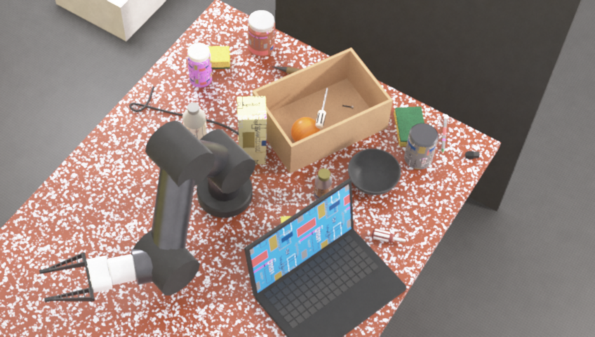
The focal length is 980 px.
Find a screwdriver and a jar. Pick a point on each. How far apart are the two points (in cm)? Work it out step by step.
Screwdriver: at (321, 114), depth ≈ 250.7 cm
Jar: at (261, 33), depth ≈ 263.6 cm
Gap across the image ≈ 27.7 cm
Depth gap = 263.6 - 250.7 = 12.9 cm
Distance = √(gap across the image² + depth gap²) = √(27.7² + 12.9²) = 30.6 cm
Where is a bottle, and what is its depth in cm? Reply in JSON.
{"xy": [322, 183], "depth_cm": 240.0}
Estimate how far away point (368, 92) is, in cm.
259.8
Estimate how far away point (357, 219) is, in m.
2.44
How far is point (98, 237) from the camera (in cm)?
238.6
